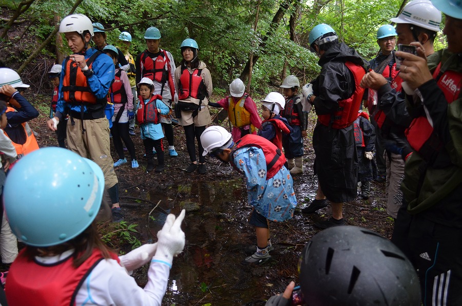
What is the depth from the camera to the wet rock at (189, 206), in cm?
485.2
